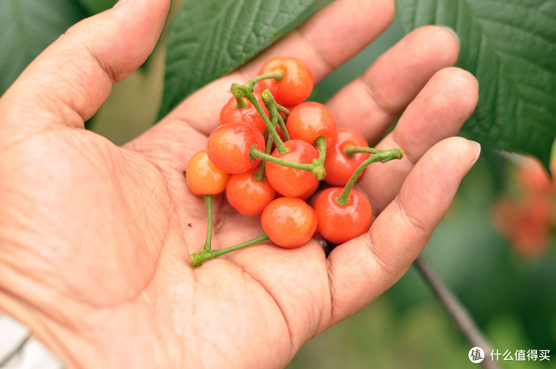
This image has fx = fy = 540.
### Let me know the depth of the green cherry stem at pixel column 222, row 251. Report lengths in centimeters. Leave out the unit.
15.7

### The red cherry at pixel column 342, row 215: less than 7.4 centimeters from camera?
Nope

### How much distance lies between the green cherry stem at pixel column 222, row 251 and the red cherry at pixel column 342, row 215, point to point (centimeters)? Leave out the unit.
3.7

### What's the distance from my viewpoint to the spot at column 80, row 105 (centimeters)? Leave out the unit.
15.2

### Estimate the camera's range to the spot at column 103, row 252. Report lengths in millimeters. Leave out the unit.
137

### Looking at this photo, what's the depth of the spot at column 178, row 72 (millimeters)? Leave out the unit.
177

